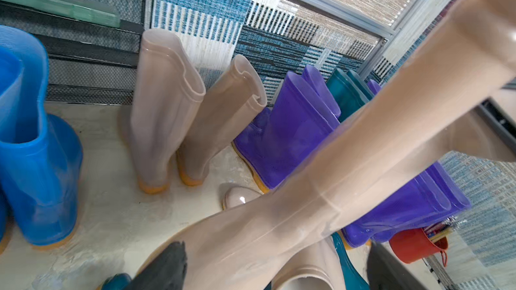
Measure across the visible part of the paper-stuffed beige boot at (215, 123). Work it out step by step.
Physical span ≈ 27.1 cm
Edge pixels: (178, 171), (256, 72)
Apparent span = sqrt((256 - 178)^2 + (171 - 72)^2) = 126 px
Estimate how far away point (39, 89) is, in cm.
20.2
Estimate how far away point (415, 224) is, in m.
0.482
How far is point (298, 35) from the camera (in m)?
0.684
